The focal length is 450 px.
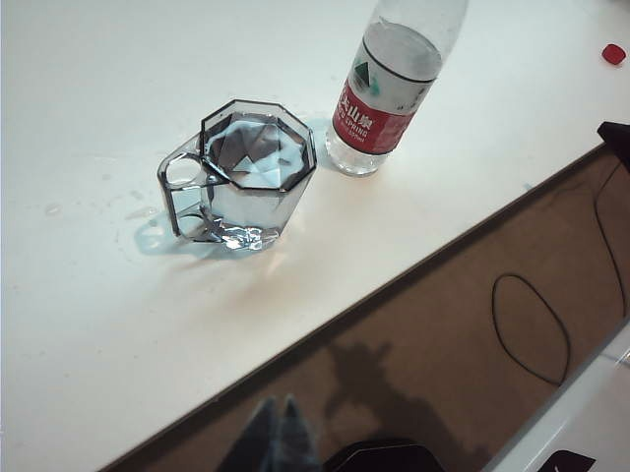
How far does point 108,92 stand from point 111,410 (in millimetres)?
286

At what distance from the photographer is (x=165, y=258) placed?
35.7 centimetres

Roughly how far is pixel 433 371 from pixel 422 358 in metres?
0.04

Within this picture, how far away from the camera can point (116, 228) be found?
358mm

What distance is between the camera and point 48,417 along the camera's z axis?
11.25 inches

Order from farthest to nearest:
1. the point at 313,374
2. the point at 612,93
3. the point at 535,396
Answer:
the point at 535,396
the point at 313,374
the point at 612,93

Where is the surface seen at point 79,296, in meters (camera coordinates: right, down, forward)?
(-0.177, 0.043, 0.326)

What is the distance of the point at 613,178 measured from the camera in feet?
5.13

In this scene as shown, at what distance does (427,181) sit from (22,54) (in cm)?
41.1

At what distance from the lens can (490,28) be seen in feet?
2.15

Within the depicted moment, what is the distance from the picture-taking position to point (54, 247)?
33.9 centimetres

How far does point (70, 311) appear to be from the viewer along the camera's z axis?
32.0 cm

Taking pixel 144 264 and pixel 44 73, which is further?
pixel 44 73

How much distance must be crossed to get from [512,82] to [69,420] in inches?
24.25

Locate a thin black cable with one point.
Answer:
(532,329)

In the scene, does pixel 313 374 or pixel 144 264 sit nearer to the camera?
pixel 144 264

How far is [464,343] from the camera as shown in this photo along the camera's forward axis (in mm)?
1096

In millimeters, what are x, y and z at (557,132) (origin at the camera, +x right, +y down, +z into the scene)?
(300, -135, 575)

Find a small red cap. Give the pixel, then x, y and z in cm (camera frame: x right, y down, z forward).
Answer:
[613, 53], at (45.8, -29.0, 70.5)
